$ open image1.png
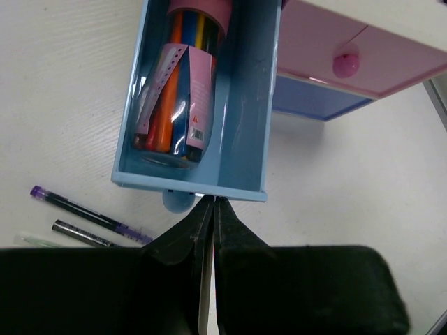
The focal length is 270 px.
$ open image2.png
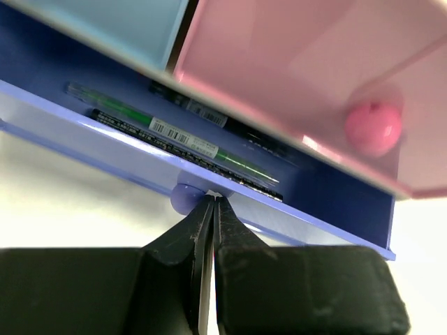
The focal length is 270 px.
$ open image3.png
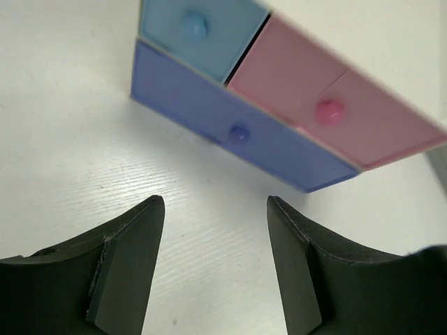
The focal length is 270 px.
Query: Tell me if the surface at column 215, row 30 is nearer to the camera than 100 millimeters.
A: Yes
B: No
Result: B: No
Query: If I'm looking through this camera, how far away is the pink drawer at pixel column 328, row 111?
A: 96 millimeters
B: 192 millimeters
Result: B: 192 millimeters
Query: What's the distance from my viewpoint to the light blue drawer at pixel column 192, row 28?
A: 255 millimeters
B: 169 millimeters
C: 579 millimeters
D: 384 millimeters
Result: B: 169 millimeters
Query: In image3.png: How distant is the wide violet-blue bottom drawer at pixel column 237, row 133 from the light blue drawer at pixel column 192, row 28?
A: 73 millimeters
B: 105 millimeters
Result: B: 105 millimeters
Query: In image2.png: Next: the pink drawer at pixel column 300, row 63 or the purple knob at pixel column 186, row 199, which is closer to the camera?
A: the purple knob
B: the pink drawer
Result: B: the pink drawer
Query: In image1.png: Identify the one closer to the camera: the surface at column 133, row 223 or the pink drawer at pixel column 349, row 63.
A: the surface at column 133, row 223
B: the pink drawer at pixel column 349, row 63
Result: B: the pink drawer at pixel column 349, row 63
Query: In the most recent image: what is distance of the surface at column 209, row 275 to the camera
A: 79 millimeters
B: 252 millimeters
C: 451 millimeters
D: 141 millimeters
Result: B: 252 millimeters
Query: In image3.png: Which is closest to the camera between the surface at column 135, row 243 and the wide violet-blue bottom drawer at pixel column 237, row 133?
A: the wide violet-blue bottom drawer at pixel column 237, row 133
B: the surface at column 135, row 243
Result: B: the surface at column 135, row 243
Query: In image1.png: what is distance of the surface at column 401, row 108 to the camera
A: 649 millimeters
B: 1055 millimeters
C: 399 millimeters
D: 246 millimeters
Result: C: 399 millimeters
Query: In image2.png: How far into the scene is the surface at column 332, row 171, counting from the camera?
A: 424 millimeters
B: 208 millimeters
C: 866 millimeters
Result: B: 208 millimeters
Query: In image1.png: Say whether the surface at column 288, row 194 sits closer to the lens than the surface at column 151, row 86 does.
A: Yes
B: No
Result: B: No
